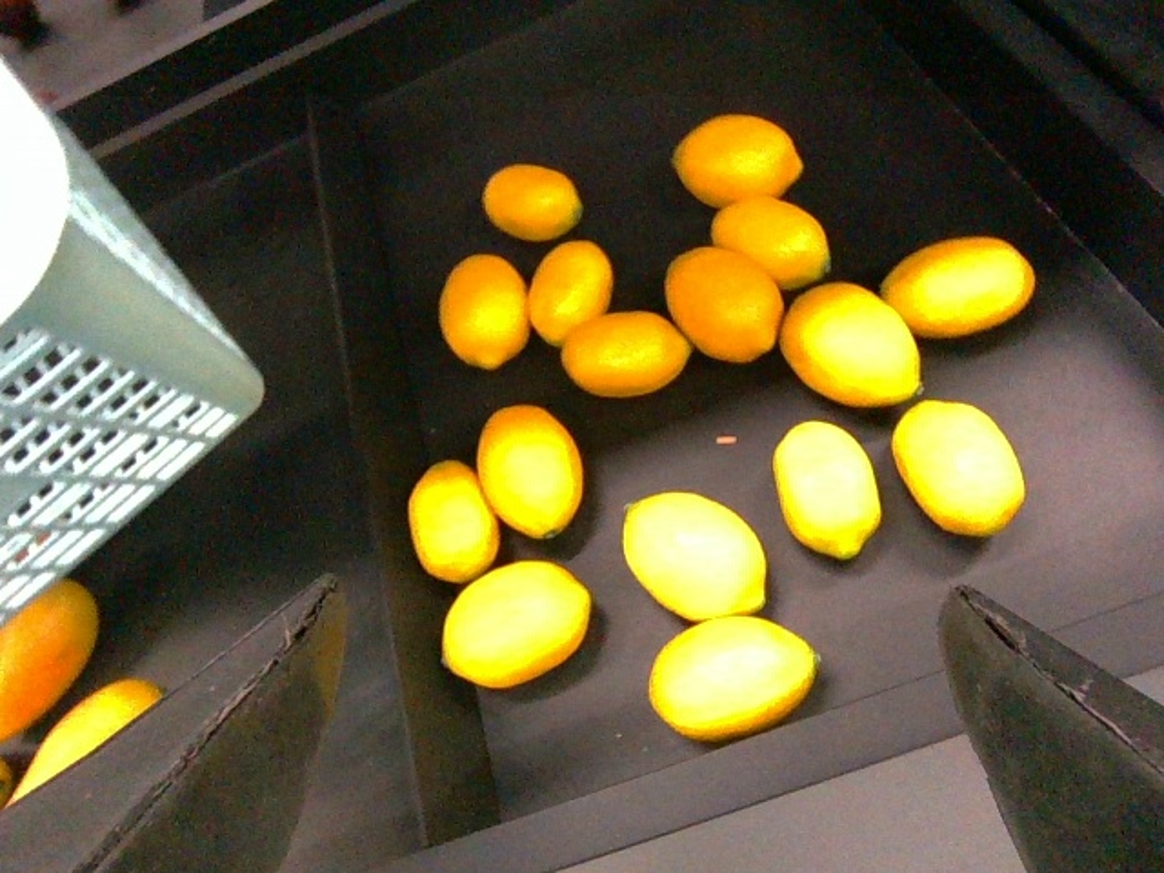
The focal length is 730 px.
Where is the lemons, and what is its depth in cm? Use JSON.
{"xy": [695, 557], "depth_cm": 39.4}
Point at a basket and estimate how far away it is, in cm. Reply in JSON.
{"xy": [108, 419], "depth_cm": 27.8}
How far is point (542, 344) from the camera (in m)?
0.539
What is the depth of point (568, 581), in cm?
42.0
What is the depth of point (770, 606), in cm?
40.8
